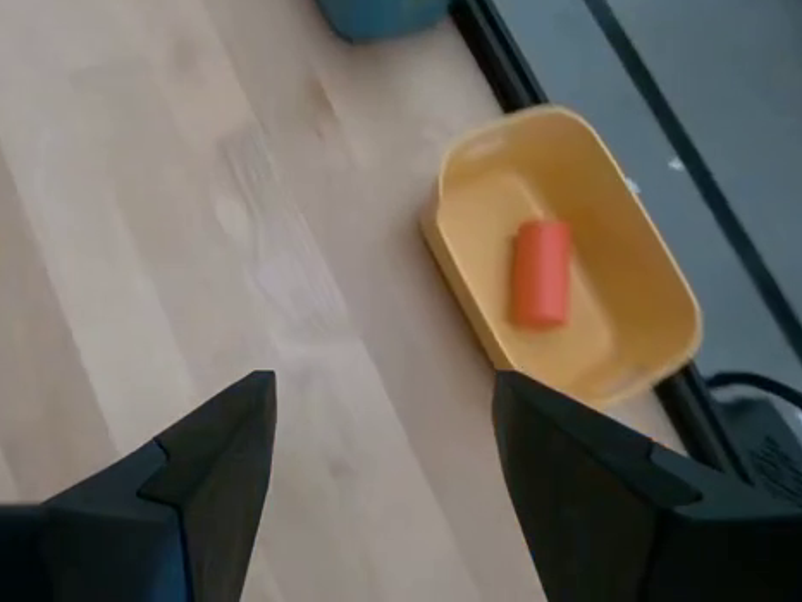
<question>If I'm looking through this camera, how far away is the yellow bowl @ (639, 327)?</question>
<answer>12.6 inches.</answer>
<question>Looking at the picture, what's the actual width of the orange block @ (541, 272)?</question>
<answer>1.3 inches.</answer>
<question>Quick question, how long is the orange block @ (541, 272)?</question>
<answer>2.6 inches.</answer>
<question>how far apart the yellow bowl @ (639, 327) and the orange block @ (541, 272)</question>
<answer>2.6 inches.</answer>
